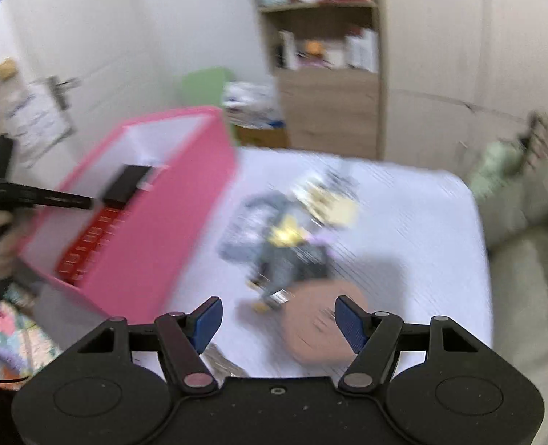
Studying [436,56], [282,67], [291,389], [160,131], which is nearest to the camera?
[291,389]

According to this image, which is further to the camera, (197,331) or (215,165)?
(215,165)

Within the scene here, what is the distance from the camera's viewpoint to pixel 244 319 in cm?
24.9

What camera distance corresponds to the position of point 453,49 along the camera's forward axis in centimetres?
67.0

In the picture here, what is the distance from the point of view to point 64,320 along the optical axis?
0.911 ft

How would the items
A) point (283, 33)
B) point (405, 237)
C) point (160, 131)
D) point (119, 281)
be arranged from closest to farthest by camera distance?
1. point (119, 281)
2. point (405, 237)
3. point (160, 131)
4. point (283, 33)

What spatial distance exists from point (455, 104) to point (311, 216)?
95.9 centimetres

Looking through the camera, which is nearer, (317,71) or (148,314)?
(148,314)

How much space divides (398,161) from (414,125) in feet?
0.695

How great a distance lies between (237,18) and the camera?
1203mm

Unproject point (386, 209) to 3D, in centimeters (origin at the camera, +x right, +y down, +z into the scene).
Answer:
(13.7, -1.7, 31.3)

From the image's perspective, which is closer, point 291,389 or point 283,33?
point 291,389

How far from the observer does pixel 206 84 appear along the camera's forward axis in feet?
5.162

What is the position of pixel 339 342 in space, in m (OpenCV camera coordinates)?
(0.051, 0.092, 0.191)

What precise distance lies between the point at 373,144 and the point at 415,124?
233mm

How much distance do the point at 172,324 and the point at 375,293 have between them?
0.693 feet

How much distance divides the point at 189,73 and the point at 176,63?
0.461 feet

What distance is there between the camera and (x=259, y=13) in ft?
2.932

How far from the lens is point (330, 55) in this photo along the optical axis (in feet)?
3.225

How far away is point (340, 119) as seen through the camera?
1139mm

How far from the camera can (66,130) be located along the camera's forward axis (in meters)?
0.999

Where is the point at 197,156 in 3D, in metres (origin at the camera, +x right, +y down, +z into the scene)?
(-0.087, -0.076, 0.296)

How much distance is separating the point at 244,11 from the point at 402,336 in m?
1.635
